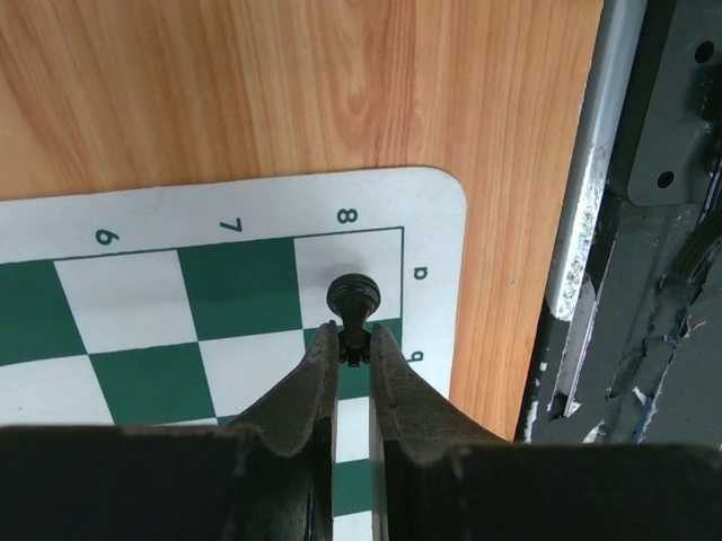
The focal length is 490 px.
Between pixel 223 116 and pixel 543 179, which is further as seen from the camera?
pixel 543 179

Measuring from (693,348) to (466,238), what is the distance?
5.16 inches

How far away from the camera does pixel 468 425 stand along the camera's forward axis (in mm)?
76

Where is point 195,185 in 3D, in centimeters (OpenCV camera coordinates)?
(-4.9, -2.5, 14.6)

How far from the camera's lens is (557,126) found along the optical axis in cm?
16.0

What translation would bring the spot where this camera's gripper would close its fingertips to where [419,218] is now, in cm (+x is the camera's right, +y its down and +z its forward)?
(2.1, -3.7, 1.5)

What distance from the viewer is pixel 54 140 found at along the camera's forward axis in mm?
134

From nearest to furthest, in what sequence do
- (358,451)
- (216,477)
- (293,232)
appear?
(216,477)
(293,232)
(358,451)

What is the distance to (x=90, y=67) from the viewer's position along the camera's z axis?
0.418 ft

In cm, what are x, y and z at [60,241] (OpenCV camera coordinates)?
(-9.1, -0.9, 14.6)

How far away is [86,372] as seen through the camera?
0.169 meters

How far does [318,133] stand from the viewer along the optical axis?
0.147 meters

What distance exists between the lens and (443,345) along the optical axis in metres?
0.193

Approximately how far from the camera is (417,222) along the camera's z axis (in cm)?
16.5

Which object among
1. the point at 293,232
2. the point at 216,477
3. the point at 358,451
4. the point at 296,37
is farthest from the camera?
the point at 358,451

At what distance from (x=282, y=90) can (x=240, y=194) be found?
0.033 meters

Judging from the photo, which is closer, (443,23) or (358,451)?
(443,23)

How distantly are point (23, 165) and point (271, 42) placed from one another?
7.7cm

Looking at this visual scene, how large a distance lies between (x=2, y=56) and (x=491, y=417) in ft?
0.712

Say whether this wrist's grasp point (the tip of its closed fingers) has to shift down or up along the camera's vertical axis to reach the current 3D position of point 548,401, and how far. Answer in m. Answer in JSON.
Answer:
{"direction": "down", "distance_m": 0.042}

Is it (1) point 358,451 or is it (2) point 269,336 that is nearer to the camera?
(2) point 269,336

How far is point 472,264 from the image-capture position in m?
0.179

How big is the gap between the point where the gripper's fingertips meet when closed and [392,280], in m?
0.032

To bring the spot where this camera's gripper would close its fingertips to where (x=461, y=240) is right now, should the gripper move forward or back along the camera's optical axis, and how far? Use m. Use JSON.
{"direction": "forward", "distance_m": 0.023}

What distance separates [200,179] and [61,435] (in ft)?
0.402

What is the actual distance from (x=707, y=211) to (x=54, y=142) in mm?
221

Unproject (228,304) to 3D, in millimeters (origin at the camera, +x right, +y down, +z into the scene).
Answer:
(-45, 12, 167)
